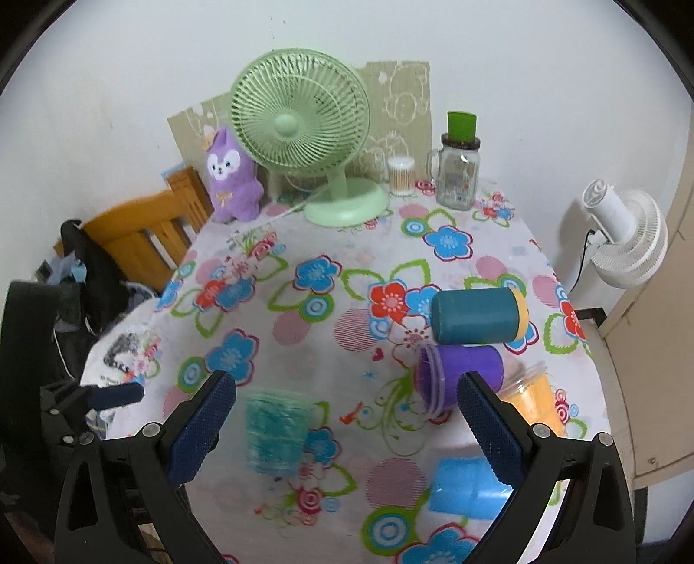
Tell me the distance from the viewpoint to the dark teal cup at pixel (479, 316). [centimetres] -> 26.0 cm
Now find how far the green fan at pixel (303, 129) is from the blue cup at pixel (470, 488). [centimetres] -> 43.1 cm
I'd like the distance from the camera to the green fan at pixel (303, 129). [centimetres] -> 30.5 cm
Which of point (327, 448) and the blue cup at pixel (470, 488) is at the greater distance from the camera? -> point (327, 448)
